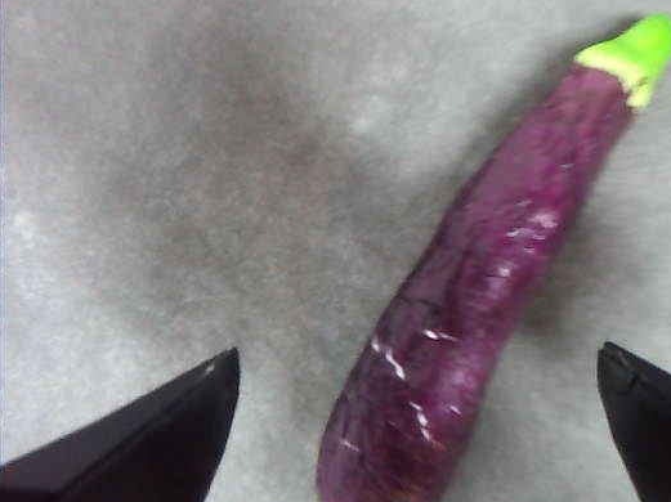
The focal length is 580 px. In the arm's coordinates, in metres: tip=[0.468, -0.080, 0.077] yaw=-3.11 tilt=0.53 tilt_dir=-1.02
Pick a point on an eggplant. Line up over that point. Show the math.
Eggplant: at (483, 290)
Going straight down, the gripper lands at: (449, 354)
Offset right in the image ≈ 0.010 m
Offset up in the image ≈ 0.018 m
Image right, in the arm's axes = (cos(yaw), sin(yaw)) = (cos(-3.11), sin(-3.11)) = (-1.000, -0.032)
Image up, in the arm's axes = (-sin(yaw), cos(yaw)) = (0.032, -1.000)
Move = offset right × image right + offset up × image up = 0.010 × (-1.000, -0.032) + 0.018 × (0.032, -1.000) = (-0.009, -0.018) m
Goal = tip + move = (0.468, -0.080) + (-0.009, -0.018) = (0.459, -0.098) m
Distance to move = √((-0.009)² + (-0.018)²) = 0.02012 m
Lined up before moving (within 0.02 m)? 0.02012 ≥ 0.02, so no
